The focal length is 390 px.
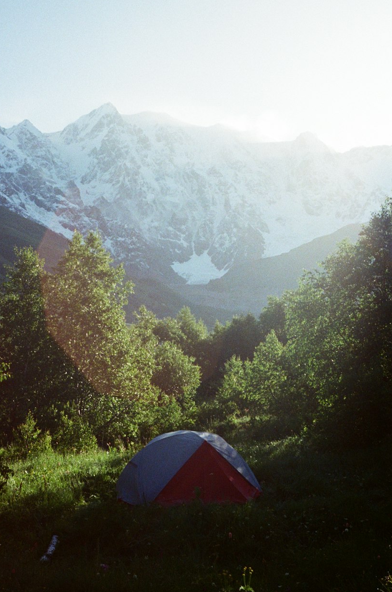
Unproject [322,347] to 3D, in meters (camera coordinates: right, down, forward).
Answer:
(6.12, 2.49, 19.25)

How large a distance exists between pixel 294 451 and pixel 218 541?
827 cm

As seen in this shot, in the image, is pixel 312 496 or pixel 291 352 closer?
pixel 312 496

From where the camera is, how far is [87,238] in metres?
25.0

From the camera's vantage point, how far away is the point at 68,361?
72.8 feet

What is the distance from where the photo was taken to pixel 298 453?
15242 mm

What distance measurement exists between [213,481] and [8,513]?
5696 mm

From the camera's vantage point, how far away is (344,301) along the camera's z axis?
1931 centimetres

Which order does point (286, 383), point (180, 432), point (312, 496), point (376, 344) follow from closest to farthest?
point (312, 496), point (180, 432), point (376, 344), point (286, 383)

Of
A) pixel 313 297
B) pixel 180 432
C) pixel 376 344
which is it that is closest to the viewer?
pixel 180 432

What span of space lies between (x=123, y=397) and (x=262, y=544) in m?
16.4

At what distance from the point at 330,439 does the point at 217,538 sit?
8.54 m

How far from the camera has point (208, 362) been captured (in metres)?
77.3

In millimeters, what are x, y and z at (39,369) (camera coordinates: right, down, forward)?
(-8951, 4181, 22237)

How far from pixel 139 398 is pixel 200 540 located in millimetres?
16847

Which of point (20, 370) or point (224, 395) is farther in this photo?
point (224, 395)

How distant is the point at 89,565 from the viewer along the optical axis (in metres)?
7.50

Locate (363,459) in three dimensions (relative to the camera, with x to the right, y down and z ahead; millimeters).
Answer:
(5462, 5323, 13147)

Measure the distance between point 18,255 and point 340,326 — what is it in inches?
750

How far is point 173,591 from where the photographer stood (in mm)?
6245

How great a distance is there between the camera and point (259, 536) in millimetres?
8625

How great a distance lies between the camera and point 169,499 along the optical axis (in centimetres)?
1185
